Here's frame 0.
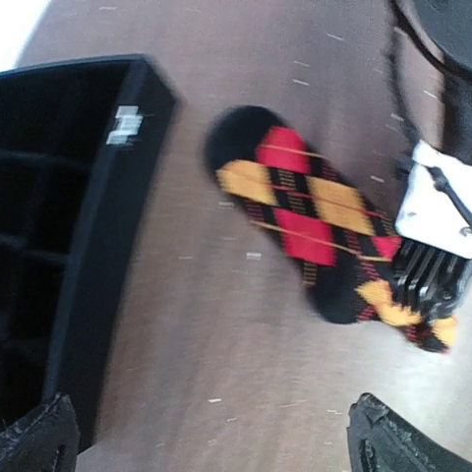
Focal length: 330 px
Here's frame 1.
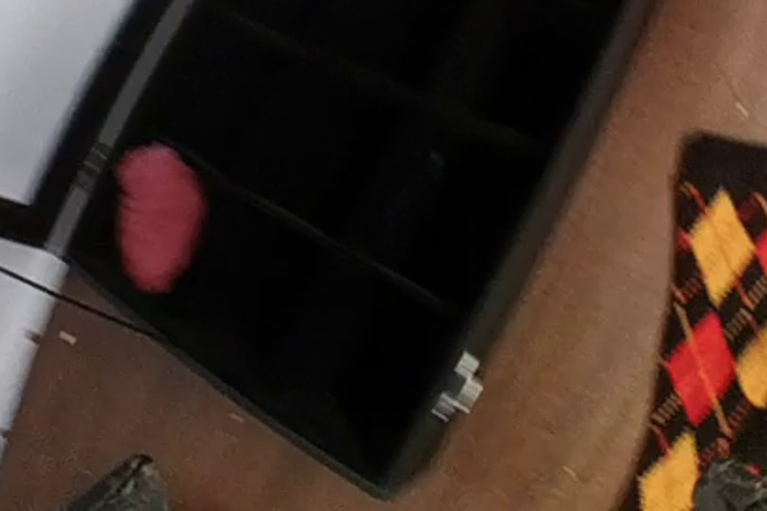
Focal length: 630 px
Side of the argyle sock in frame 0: right.
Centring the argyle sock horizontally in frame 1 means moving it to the left.
